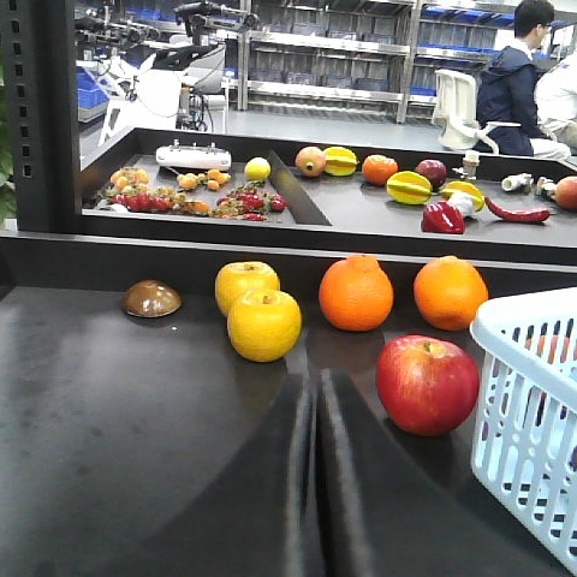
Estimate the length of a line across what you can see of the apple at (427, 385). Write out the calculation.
True size ≈ 9.3 cm
Opposite edges: (427, 337), (427, 435)
Size in the image = 435 - 337 = 98 px
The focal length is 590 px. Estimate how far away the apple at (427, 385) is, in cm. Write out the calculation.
Distance = focal length × true size / size in the image = 590 × 9.3 / 98 = 56.0 cm
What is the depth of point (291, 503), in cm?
7.3
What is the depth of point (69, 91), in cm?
78.1
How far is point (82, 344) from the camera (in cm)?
66.5
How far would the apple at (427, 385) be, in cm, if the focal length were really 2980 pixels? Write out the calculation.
Distance = focal length × true size / size in the image = 2980 × 9.3 / 98 = 282.8 cm
